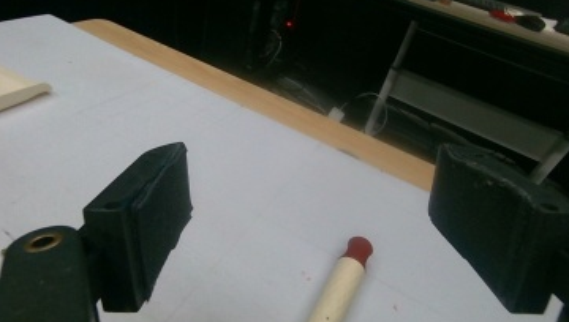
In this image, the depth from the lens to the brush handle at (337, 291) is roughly 24.7 centimeters.
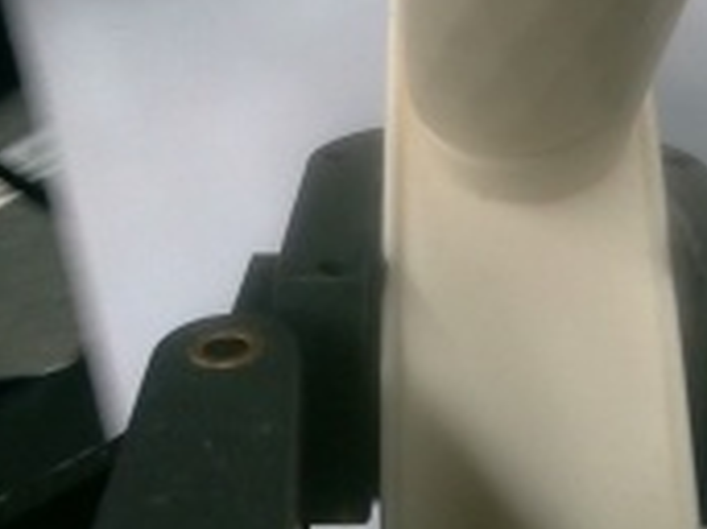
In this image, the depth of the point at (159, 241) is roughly 22.0 centimeters.
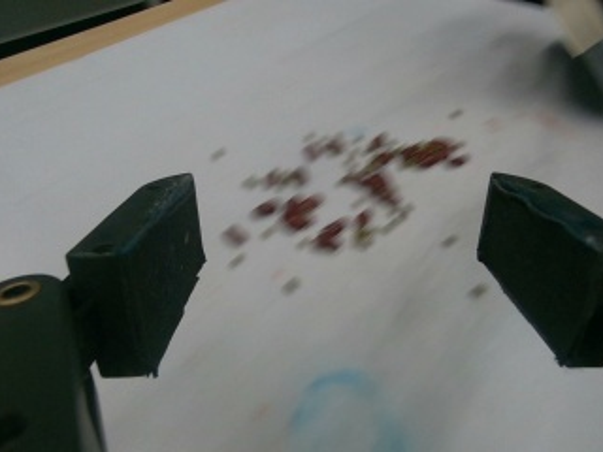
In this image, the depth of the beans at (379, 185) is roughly 26.5 centimeters.
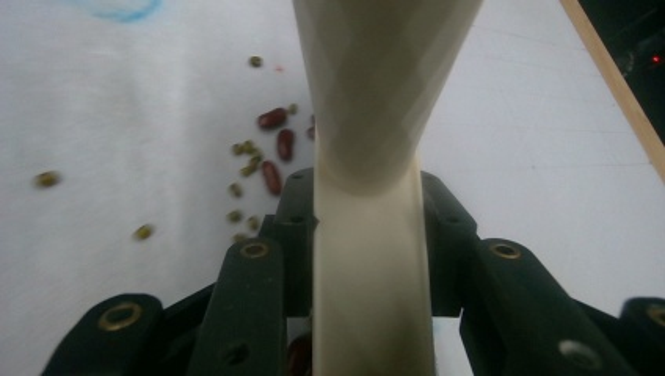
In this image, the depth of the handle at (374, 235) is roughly 8.4 centimeters.
